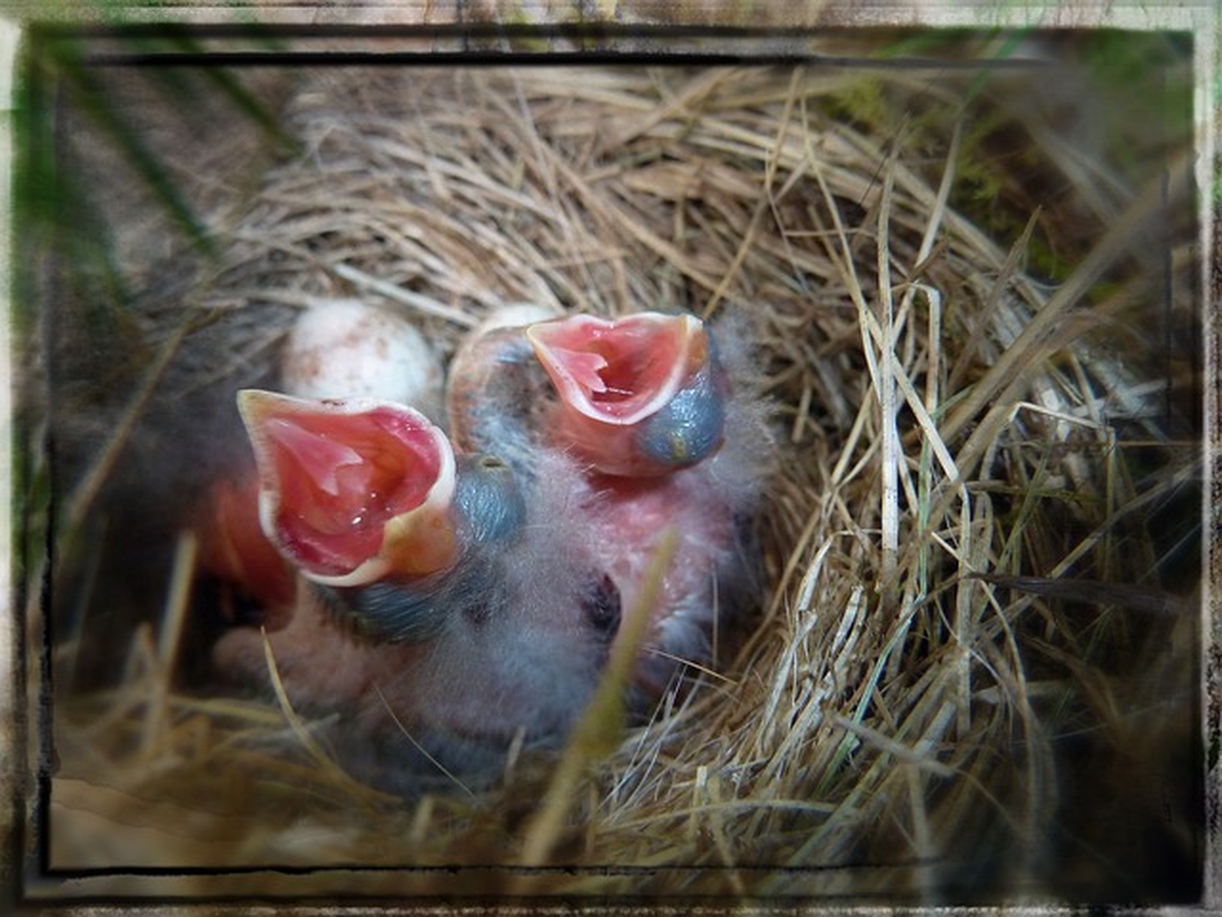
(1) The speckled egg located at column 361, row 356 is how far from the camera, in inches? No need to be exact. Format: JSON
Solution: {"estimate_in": 4}
